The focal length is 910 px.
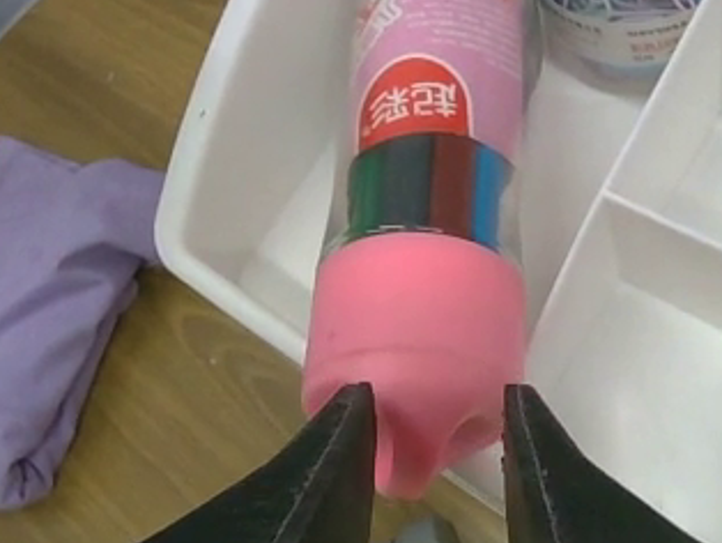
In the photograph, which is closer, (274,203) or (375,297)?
(375,297)

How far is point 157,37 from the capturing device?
0.579 m

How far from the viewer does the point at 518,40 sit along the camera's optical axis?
0.211 metres

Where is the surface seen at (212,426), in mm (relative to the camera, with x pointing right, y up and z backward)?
(-74, -78, -466)

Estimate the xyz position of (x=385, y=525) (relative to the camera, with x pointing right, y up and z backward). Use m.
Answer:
(0.012, -0.118, -0.417)

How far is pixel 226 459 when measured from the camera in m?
0.457

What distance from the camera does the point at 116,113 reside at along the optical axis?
22.31 inches

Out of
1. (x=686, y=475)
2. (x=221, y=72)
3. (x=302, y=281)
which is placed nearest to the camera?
(x=686, y=475)

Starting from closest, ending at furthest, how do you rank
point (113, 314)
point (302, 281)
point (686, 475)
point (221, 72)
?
point (686, 475), point (221, 72), point (302, 281), point (113, 314)

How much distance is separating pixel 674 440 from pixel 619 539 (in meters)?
0.125

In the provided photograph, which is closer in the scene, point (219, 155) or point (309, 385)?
point (309, 385)

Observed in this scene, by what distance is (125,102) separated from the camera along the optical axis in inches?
22.35

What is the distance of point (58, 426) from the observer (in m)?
0.475

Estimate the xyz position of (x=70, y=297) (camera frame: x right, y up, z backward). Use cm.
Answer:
(-14.5, -1.4, -47.4)

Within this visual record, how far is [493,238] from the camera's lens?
0.174 m

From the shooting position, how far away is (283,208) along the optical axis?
248 millimetres

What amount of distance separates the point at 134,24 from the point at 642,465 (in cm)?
48.5

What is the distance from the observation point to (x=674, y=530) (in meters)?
0.083

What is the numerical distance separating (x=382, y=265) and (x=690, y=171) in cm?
9.8

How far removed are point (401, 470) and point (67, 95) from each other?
19.05 inches

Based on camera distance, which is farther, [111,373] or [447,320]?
[111,373]

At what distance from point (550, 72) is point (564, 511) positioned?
173 millimetres

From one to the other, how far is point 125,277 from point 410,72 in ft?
1.060
